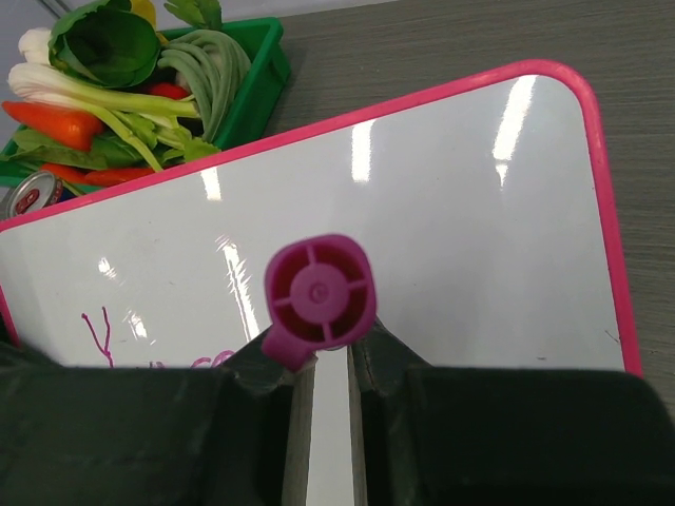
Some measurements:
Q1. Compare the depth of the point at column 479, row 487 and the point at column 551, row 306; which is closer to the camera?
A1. The point at column 479, row 487

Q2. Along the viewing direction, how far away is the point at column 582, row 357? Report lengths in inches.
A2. 6.9 inches

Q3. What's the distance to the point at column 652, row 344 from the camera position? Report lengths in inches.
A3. 10.2 inches

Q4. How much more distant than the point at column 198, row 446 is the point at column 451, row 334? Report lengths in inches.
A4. 6.0 inches

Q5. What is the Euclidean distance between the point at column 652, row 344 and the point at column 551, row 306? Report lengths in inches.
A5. 5.6 inches

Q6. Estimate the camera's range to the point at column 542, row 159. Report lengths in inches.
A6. 6.5 inches

